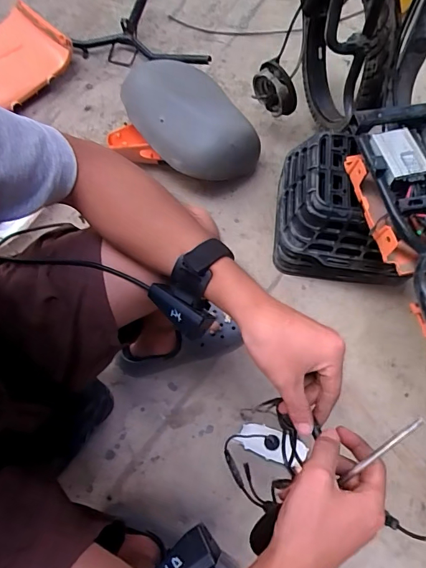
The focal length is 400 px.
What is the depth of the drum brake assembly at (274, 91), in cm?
92.3
